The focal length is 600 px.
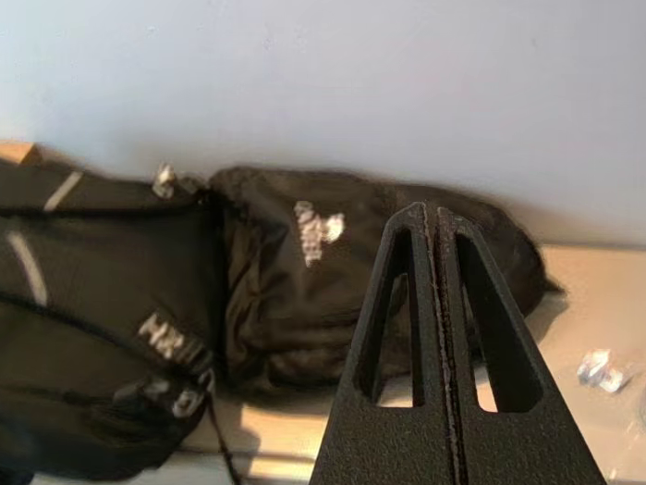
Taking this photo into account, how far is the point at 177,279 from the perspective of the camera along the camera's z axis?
25.69 inches

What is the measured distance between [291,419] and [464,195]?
34.8 cm

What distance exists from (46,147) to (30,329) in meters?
0.391

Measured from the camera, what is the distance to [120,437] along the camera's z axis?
0.556m

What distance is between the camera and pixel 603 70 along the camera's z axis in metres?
0.634

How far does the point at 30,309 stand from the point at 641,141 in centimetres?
67.9

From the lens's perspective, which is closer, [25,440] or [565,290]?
[25,440]

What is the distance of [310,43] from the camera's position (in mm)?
676

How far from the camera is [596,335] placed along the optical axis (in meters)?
0.712

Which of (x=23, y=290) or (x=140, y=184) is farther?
(x=140, y=184)

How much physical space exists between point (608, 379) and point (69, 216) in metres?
0.616

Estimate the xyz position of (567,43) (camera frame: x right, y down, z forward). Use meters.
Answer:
(0.261, -0.212, 0.619)

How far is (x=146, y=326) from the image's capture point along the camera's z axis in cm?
58.0

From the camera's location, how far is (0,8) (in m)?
0.718

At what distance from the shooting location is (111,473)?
1.879 ft

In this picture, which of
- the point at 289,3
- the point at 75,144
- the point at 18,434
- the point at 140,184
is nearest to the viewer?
the point at 18,434

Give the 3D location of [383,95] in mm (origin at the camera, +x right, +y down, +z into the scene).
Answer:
(73, -173, 708)

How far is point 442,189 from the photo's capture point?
2.532 feet

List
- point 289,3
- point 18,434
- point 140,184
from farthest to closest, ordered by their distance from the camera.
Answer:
point 140,184 → point 289,3 → point 18,434

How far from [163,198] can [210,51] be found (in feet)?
0.584

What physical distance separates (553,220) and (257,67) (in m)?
0.437

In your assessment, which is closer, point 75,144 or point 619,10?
point 619,10

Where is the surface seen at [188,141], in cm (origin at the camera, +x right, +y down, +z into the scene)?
(-17.5, -13.3, 81.3)
